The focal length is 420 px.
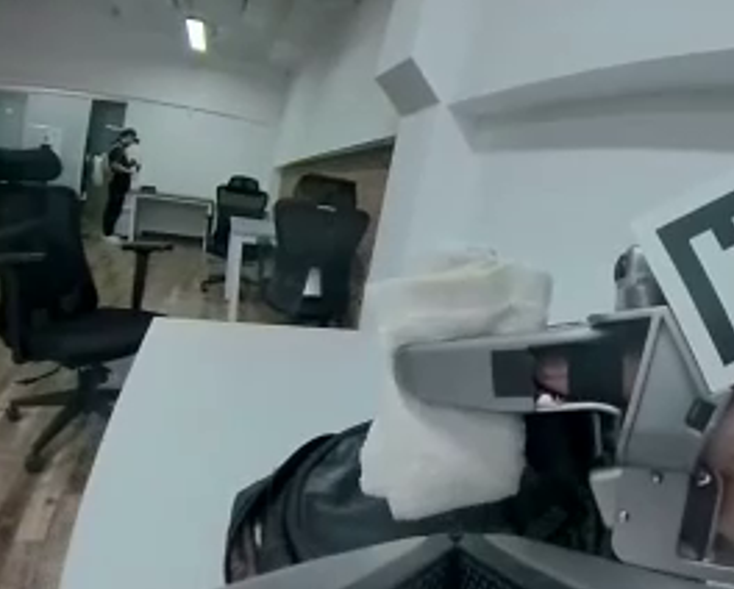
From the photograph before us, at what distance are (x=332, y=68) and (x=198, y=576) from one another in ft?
14.328

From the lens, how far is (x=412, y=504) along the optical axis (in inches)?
7.99

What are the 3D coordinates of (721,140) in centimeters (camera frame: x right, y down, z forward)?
(75.9, -36.8, 70.5)

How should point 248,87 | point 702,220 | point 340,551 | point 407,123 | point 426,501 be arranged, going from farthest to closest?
point 248,87 > point 407,123 > point 340,551 > point 426,501 > point 702,220

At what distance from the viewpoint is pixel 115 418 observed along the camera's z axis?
17.88 inches

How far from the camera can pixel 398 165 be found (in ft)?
6.151

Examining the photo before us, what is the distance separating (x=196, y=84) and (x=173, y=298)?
135.24 inches

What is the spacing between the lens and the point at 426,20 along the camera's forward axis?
1479 mm

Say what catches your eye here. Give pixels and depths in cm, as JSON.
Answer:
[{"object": "cloth", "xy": [446, 459], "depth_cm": 19.3}, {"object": "backpack", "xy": [307, 501], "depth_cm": 31.1}]

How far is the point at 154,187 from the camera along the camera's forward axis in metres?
5.610

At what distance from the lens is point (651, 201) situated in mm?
872

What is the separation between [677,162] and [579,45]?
1.327 feet

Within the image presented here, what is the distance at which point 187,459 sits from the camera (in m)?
0.402

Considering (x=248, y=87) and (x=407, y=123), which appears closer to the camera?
(x=407, y=123)

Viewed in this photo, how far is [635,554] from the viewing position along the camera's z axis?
128 millimetres

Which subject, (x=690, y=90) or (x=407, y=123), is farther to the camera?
(x=407, y=123)

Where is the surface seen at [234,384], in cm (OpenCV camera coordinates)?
(-18.5, 12.2, 57.7)

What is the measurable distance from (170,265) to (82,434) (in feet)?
12.059
